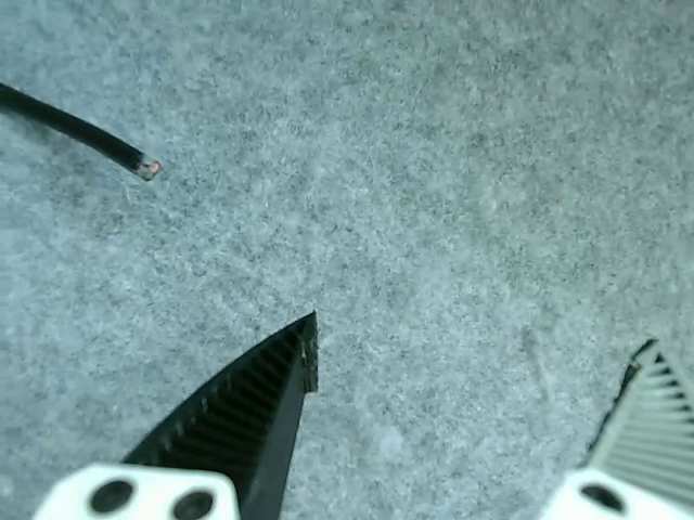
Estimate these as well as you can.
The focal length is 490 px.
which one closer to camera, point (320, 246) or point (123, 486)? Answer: Point (123, 486) is in front.
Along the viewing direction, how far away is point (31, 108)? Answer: The camera is 129 mm from point (31, 108).
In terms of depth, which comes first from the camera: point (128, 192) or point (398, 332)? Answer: Going with point (128, 192).
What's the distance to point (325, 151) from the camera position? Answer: It's 153 mm away.
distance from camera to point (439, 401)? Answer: 176 mm from the camera.
